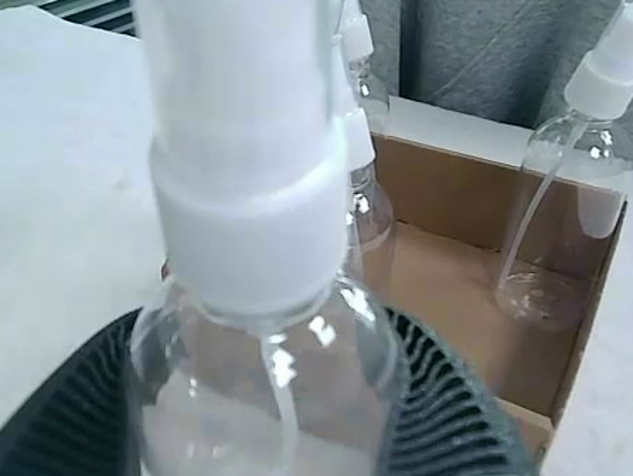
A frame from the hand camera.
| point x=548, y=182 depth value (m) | 0.30 |
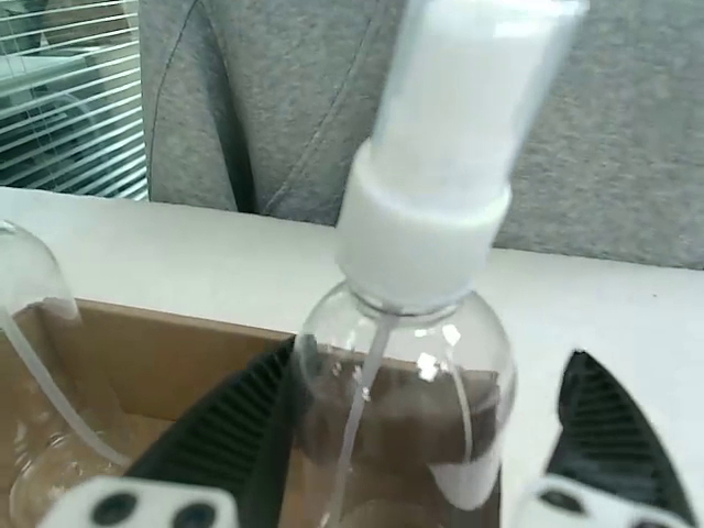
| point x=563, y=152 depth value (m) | 0.28 |
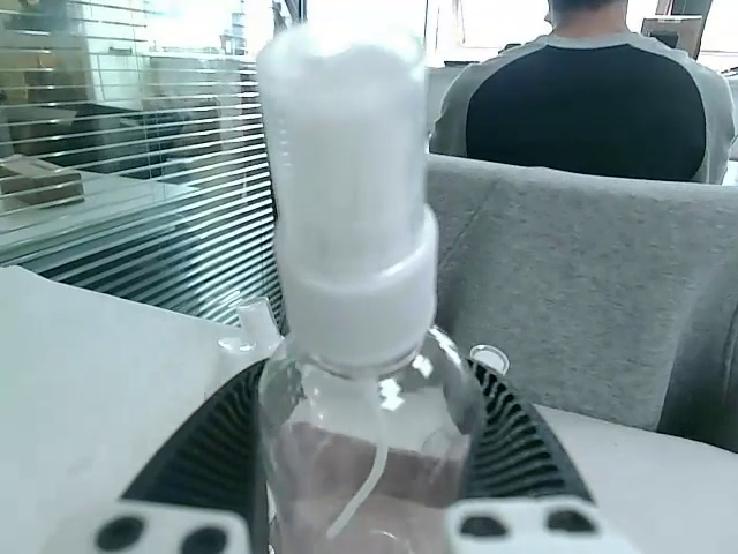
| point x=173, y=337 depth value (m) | 0.56 |
